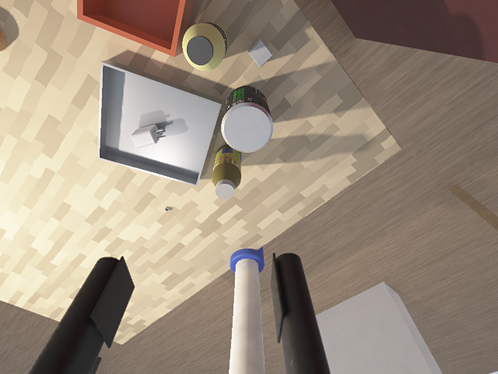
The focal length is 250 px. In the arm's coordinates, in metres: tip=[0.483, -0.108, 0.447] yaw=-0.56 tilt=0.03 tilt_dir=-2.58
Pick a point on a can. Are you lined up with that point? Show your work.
Can: at (247, 120)
Where the gripper would land: (232, 84)
Offset right in the picture ≈ 0.023 m
Offset up in the picture ≈ -0.025 m
Picture right, in the arm's axes = (cos(yaw), sin(yaw)) = (cos(-0.56), sin(-0.56)) = (0.847, -0.531)
Picture up, in the arm's axes = (-sin(yaw), cos(yaw)) = (0.531, 0.847)
Move = offset right × picture right + offset up × picture up = 0.023 × (0.847, -0.531) + (-0.025) × (0.531, 0.847) = (0.006, -0.033) m
New position = tip + move = (0.483, -0.108) + (0.006, -0.033) = (0.489, -0.141) m
Length of the move = √(0.006² + (-0.033)²) = 0.034 m
Lined up (within 0.02 m)? 0.034 ≥ 0.02, so no
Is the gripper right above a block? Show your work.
Block: at (260, 53)
Where the gripper would land: (232, 84)
Offset right in the picture ≈ 0.042 m
Offset up in the picture ≈ 0.049 m
Picture right, in the arm's axes = (cos(yaw), sin(yaw)) = (cos(-0.56), sin(-0.56)) = (0.847, -0.531)
Picture up, in the arm's axes = (-sin(yaw), cos(yaw)) = (0.531, 0.847)
Move = offset right × picture right + offset up × picture up = 0.042 × (0.847, -0.531) + 0.049 × (0.531, 0.847) = (0.062, 0.019) m
New position = tip + move = (0.483, -0.108) + (0.062, 0.019) = (0.545, -0.089) m
Length of the move = √(0.062² + 0.019²) = 0.065 m
Lined up (within 0.02 m)? 0.065 ≥ 0.02, so no
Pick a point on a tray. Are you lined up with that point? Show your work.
Tray: at (159, 109)
Where the gripper would land: (232, 84)
Offset right in the picture ≈ -0.131 m
Offset up in the picture ≈ -0.042 m
Picture right, in the arm's axes = (cos(yaw), sin(yaw)) = (cos(-0.56), sin(-0.56)) = (0.847, -0.531)
Picture up, in the arm's axes = (-sin(yaw), cos(yaw)) = (0.531, 0.847)
Move = offset right × picture right + offset up × picture up = -0.131 × (0.847, -0.531) + (-0.042) × (0.531, 0.847) = (-0.133, 0.034) m
New position = tip + move = (0.483, -0.108) + (-0.133, 0.034) = (0.350, -0.074) m
Length of the move = √((-0.133)² + 0.034²) = 0.137 m
Lined up (within 0.02 m)? 0.137 ≥ 0.02, so no
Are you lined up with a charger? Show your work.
Charger: at (147, 135)
Where the gripper would land: (232, 84)
Offset right in the picture ≈ -0.147 m
Offset up in the picture ≈ -0.077 m
Picture right, in the arm's axes = (cos(yaw), sin(yaw)) = (cos(-0.56), sin(-0.56)) = (0.847, -0.531)
Picture up, in the arm's axes = (-sin(yaw), cos(yaw)) = (0.531, 0.847)
Move = offset right × picture right + offset up × picture up = -0.147 × (0.847, -0.531) + (-0.077) × (0.531, 0.847) = (-0.165, 0.013) m
New position = tip + move = (0.483, -0.108) + (-0.165, 0.013) = (0.318, -0.095) m
Length of the move = √((-0.165)² + 0.013²) = 0.166 m
Lined up (within 0.02 m)? 0.166 ≥ 0.02, so no
